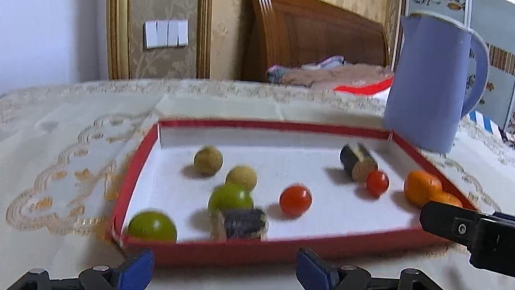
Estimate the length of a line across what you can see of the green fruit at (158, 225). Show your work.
Real size ≈ 3.1 cm
Endpoints: (128, 223), (175, 227)
Size in the image = √((175 - 128)² + (227 - 223)²) = 47 px
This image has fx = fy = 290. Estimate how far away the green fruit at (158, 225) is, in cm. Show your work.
Distance = focal length × real size / size in the image = 290 × 3.1 / 47 = 19.1 cm
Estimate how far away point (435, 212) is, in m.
0.141
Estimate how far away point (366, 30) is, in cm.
183.7
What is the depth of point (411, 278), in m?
0.081
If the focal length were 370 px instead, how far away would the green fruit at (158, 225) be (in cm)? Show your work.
Distance = focal length × real size / size in the image = 370 × 3.1 / 47 = 24.4 cm
